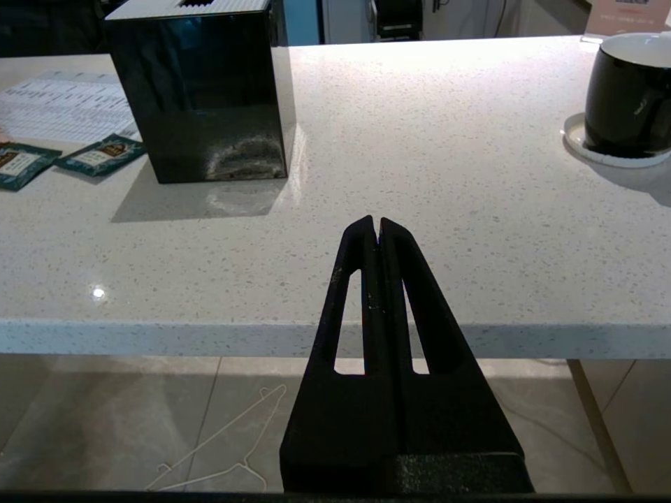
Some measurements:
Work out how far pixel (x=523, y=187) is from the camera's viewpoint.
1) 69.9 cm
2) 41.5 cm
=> 2
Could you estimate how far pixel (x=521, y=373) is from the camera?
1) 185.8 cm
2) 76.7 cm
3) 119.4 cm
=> 3
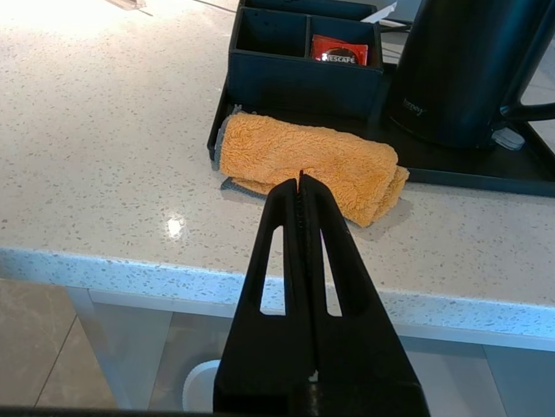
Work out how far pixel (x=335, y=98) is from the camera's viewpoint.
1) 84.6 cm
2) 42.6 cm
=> 2
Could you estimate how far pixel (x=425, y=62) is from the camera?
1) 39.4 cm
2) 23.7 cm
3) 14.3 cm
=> 1
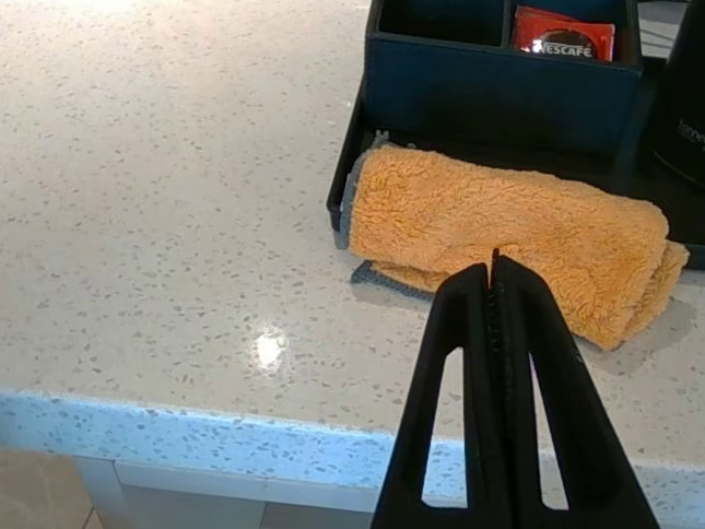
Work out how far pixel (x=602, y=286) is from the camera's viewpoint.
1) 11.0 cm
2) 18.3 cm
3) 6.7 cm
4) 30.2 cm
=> 4
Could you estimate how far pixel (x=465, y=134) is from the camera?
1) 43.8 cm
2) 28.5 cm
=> 1
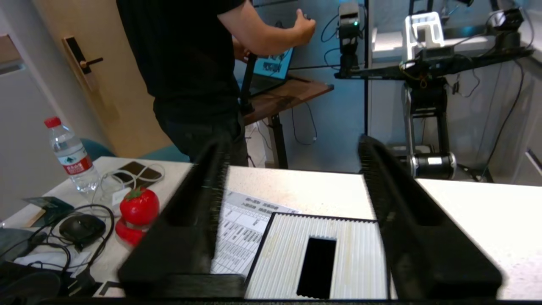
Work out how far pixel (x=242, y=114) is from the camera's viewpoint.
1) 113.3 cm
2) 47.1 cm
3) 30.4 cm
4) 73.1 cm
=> 1
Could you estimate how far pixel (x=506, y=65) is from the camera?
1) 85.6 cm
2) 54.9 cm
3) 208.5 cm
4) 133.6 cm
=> 4
